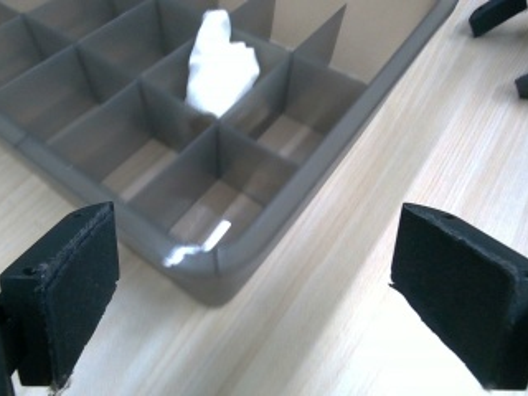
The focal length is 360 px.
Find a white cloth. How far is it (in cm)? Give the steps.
Position in the image: (223, 63)
Endpoints: (191, 54), (257, 75)
Span in pixels = sqrt((257 - 191)^2 + (75 - 54)^2) = 69 px
Real span: about 4.3 cm
Depth = focal length * real span / span in pixels = 360 * 4.3 / 69 = 22.4 cm
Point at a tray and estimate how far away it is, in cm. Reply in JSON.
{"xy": [63, 70], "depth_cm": 23.4}
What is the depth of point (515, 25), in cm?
32.3
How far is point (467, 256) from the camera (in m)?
0.071
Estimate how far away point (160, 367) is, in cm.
17.0
